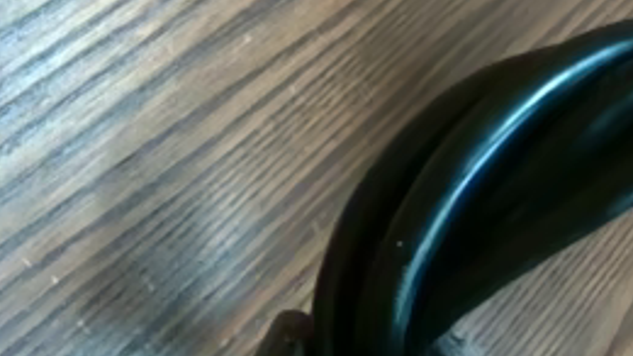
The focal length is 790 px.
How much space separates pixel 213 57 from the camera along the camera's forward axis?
149mm

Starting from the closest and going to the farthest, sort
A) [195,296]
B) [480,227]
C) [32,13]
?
[480,227]
[32,13]
[195,296]

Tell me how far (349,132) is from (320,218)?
0.019 m

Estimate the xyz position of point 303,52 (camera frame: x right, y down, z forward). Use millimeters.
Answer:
(-3, -25, 159)

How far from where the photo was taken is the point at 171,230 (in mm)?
149

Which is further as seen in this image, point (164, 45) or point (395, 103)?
point (395, 103)

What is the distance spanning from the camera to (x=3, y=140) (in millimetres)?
133

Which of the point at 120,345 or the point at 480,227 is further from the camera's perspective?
the point at 120,345

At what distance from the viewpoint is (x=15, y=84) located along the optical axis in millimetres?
132

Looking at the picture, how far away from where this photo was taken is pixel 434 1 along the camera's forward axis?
17.5cm

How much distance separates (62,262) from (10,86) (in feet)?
0.101

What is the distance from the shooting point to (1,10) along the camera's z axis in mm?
130

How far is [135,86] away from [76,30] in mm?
14

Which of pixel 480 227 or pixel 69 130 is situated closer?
pixel 480 227

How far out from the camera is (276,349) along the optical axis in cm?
8.5

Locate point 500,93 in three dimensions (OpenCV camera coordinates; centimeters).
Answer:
(2.1, -1.0, 9.0)

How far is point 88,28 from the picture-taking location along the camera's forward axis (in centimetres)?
13.7

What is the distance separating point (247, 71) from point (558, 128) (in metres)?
0.078

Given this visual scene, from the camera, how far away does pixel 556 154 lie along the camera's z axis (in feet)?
0.288

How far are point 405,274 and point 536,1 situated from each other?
124mm

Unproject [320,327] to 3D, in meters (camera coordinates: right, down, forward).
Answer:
(0.001, 0.016, 0.092)

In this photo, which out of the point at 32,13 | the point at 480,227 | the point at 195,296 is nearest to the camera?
the point at 480,227
